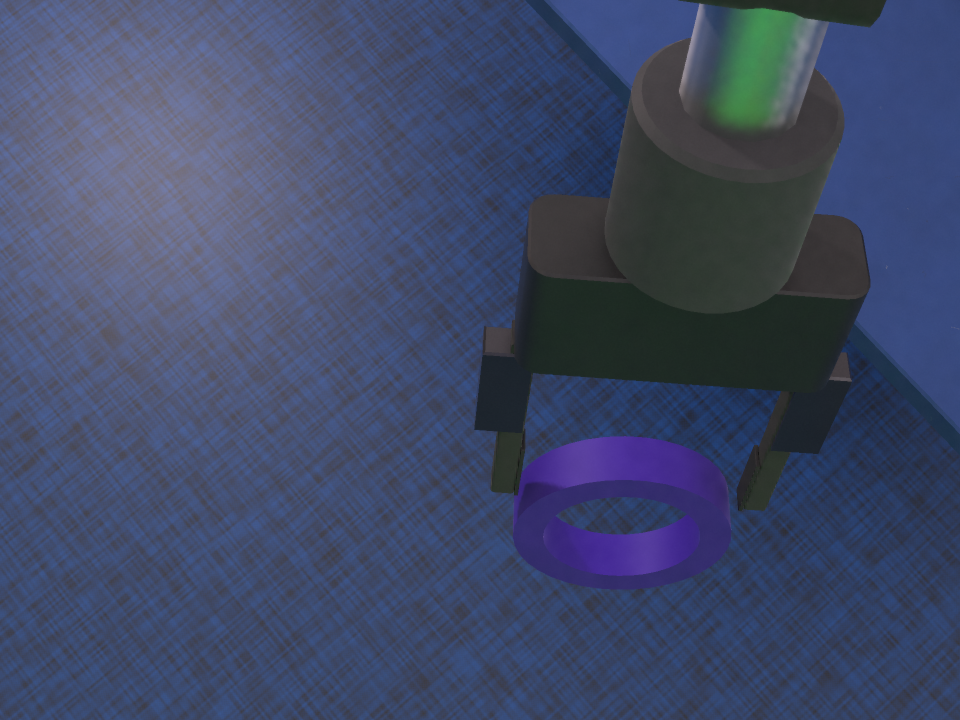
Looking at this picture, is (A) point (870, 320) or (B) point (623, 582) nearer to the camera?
(B) point (623, 582)

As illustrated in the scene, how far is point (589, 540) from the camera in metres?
0.723

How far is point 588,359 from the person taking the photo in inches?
21.87

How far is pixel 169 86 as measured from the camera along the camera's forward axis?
5.362 ft

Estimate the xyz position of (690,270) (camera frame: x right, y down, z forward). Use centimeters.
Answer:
(7.3, -3.1, 49.0)

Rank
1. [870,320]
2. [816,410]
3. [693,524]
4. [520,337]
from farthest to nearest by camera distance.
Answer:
[870,320]
[693,524]
[816,410]
[520,337]

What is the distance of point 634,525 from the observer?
1.506 metres

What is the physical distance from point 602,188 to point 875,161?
2.237ft

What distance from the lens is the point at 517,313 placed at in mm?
564

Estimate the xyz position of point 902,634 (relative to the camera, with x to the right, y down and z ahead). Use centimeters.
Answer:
(44.3, 28.8, 147.7)

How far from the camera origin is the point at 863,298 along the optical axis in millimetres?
524

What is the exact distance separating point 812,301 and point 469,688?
102.0cm

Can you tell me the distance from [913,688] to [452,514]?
1.685 feet

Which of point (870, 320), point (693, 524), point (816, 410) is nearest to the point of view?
point (816, 410)

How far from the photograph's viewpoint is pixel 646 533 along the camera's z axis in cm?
72.4

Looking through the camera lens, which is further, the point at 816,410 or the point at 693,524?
the point at 693,524

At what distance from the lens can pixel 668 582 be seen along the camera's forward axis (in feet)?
2.353

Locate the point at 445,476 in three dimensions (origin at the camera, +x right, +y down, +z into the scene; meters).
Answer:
(-0.037, 0.126, 1.520)

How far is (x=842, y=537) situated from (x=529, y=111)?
59.2 centimetres

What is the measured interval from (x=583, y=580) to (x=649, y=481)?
9.9cm

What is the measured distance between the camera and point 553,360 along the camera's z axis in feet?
1.827

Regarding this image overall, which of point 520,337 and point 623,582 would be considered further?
point 623,582

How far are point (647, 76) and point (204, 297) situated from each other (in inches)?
45.47
